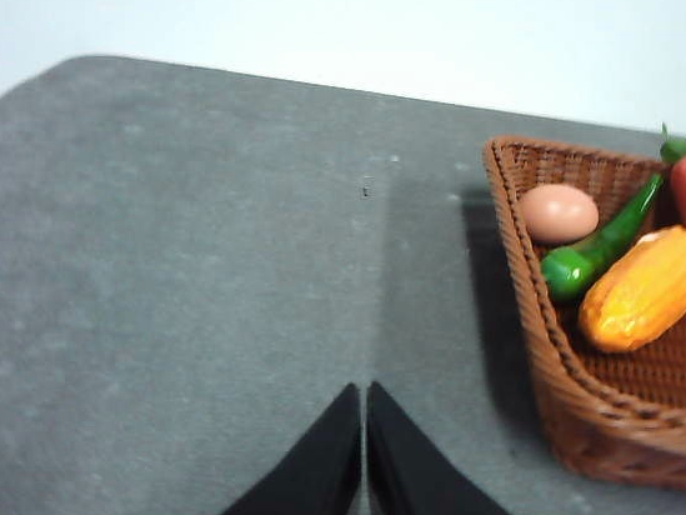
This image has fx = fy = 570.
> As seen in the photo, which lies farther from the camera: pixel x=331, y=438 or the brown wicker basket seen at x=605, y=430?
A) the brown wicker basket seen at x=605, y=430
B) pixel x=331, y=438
A
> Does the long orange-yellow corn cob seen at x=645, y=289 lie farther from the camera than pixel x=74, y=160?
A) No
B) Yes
A
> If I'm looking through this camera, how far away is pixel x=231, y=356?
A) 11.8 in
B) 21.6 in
A
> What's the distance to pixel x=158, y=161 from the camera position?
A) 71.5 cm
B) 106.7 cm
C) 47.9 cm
C
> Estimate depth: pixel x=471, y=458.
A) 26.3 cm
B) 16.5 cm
A
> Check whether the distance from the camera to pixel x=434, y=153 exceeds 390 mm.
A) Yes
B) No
A
